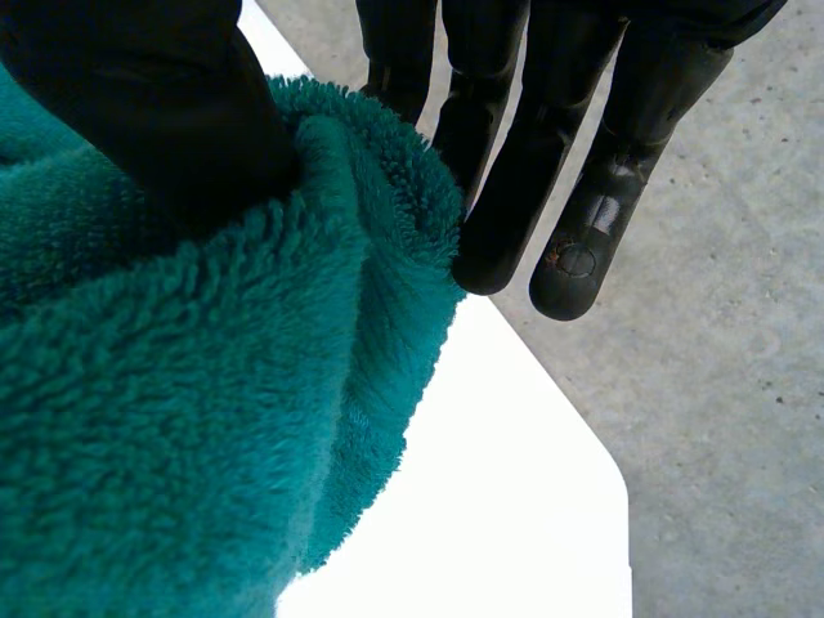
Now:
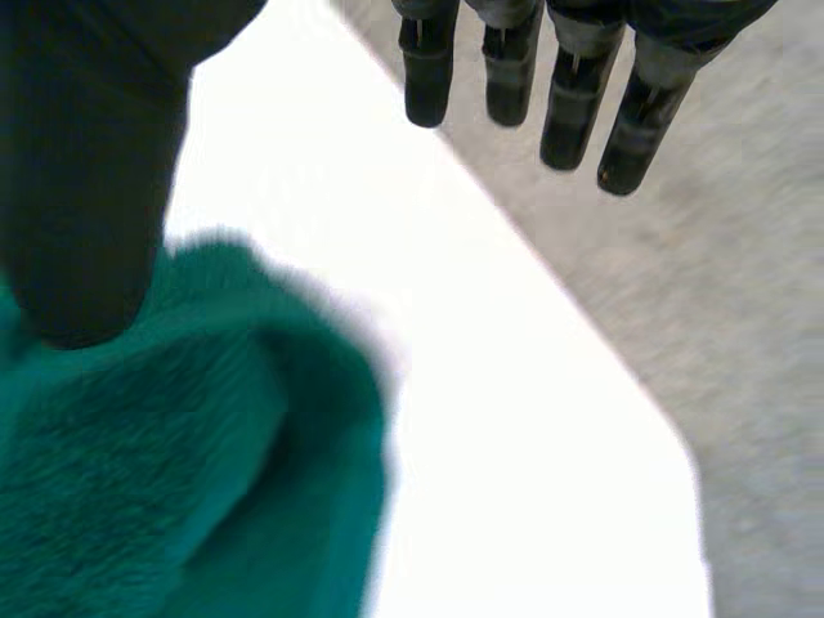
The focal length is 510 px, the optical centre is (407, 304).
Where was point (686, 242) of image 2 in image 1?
[619, 300]
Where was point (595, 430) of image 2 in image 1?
[542, 459]
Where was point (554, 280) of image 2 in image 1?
[510, 327]
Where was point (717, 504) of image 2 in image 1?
[646, 519]
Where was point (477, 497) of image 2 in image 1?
[449, 515]
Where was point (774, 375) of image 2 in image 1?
[688, 410]
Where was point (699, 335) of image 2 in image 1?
[630, 376]
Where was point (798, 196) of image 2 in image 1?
[703, 267]
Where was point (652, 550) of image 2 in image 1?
[585, 556]
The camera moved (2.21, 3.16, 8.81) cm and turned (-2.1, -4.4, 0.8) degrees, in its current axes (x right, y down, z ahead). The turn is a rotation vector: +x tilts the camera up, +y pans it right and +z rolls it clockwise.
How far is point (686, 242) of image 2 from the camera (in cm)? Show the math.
Same point in image 1: (619, 300)
Lens distortion: small
Corrected for the turn = (619, 300) rotated by (2.1, 4.4, -0.8) degrees = (667, 277)
Disparity in y = 277 − 242 = 35 px
Pixels from centre = 277 − 304 = -27 px
Depth = (focal length × move down − pixels from centre × move ahead) / disparity = (510 × 3.16 − (-27) × 8.81) / 35 = (1611.6 − (-237.87)) / 35 = 1849.47 / 35 = 52.8 cm
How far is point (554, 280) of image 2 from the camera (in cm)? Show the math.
Same point in image 1: (510, 327)
Lens distortion: small
Corrected for the turn = (510, 327) rotated by (2.1, 4.4, -0.8) degrees = (552, 307)
Disparity in y = 307 − 280 = 27 px
Pixels from centre = 307 − 304 = 3 px
Depth = (focal length × move down − pixels from centre × move ahead) / disparity = (510 × 3.16 − 3 × 8.81) / 27 = (1611.6 − 26.43) / 27 = 1585.17 / 27 = 58.7 cm
